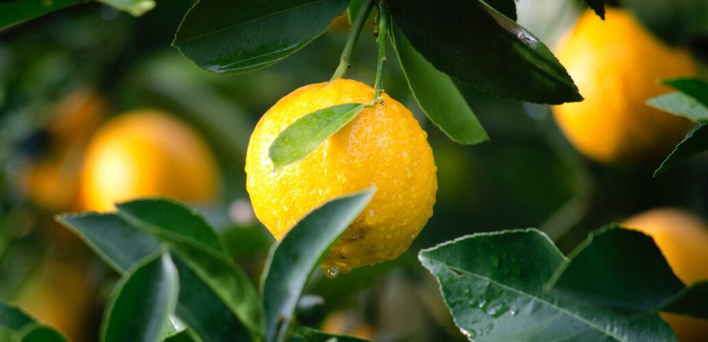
<question>From the camera, how far is the green leaf near (438, 95)? [centimetres] Round it. Leave out the unit.</question>
<answer>45</answer>
<question>depth from camera for the ripe lemon near (347, 173)
[centimetres] Round it. Leave out the unit.</question>
<answer>41</answer>
<question>What is the depth value of the point at (504, 268)? [centimetres] Round it. Leave out the unit.</question>
<answer>42</answer>
<question>How far is the green leaf near (438, 95) from the ripe lemon near (347, 173)? [centimetres] Round it. Leave out the unit.</question>
<answer>6</answer>
<question>Under 79 cm from the camera, the point at (291, 245)? Answer yes or no.</question>
<answer>Yes</answer>
<question>In this picture, how far from the camera is the point at (657, 271)? [centimetres] Round it. Leave out the unit.</question>
<answer>42</answer>
